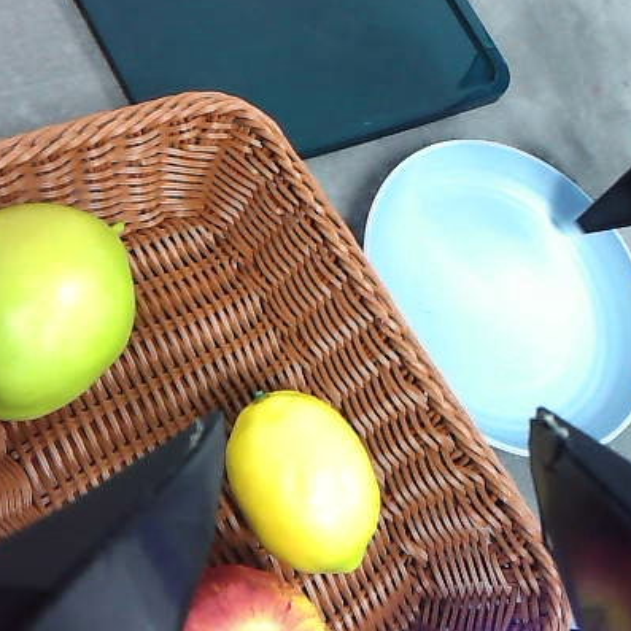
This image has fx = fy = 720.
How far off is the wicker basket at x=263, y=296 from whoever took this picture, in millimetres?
Close to 363 millimetres.

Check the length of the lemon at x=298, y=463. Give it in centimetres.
7.8 centimetres.

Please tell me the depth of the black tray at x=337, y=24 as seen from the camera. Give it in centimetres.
It's 47.8 centimetres away.

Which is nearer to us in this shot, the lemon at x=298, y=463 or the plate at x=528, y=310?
The closer one is the lemon.

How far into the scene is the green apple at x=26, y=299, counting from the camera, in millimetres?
Close to 250 millimetres.

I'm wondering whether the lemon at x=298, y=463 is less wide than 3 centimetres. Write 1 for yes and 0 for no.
0

